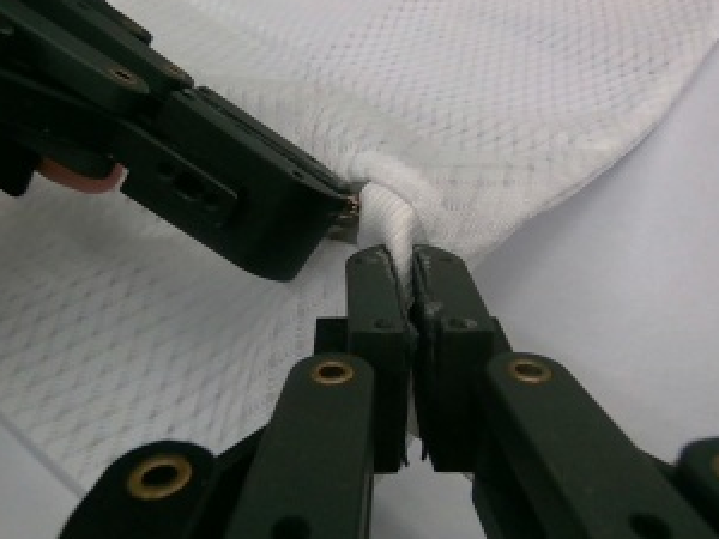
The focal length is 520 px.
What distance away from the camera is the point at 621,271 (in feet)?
0.524

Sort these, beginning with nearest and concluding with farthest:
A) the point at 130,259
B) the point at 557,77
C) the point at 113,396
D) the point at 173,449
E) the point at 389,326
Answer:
the point at 173,449, the point at 389,326, the point at 113,396, the point at 130,259, the point at 557,77

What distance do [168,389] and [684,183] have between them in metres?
0.183

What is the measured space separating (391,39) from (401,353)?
21.9cm

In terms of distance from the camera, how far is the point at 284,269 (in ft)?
0.309

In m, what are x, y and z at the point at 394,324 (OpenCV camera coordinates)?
(0.005, 0.008, 0.079)

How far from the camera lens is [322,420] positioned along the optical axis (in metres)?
0.061

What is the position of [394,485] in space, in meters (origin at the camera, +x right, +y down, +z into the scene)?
(0.009, 0.055, 0.132)

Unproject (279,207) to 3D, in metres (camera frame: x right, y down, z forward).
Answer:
(-0.013, -0.010, 0.086)

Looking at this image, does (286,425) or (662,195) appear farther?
(662,195)

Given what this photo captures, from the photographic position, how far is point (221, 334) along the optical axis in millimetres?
152

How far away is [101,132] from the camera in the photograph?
10.6cm

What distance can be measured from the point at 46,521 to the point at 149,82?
0.110 meters

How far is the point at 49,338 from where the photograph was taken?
0.168m

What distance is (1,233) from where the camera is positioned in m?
0.191

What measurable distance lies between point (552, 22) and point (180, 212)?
23.4cm

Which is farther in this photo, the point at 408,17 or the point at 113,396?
the point at 408,17

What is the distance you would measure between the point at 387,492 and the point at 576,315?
0.074 metres

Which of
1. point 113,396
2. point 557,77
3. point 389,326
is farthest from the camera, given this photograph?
point 557,77

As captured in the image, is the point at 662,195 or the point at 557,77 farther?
the point at 557,77

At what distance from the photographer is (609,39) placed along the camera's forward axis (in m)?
0.242

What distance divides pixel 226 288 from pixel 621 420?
118 mm

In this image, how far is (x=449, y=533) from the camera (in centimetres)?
12.3
